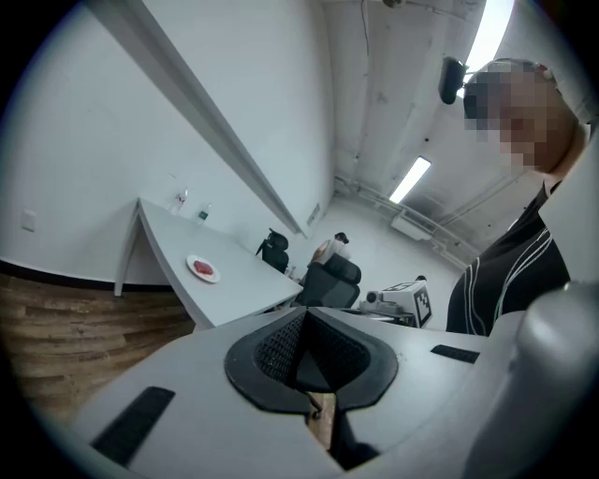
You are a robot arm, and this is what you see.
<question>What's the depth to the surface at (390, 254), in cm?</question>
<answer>It's roughly 350.7 centimetres from the lens.</answer>
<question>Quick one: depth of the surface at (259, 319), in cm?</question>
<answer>Close to 8.2 centimetres.</answer>
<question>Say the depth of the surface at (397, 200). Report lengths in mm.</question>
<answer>Close to 2480 millimetres.</answer>
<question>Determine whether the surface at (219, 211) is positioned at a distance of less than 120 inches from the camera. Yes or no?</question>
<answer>yes</answer>
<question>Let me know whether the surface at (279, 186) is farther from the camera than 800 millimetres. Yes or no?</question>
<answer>yes</answer>
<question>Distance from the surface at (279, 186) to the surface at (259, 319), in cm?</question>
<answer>approx 177.5 centimetres</answer>
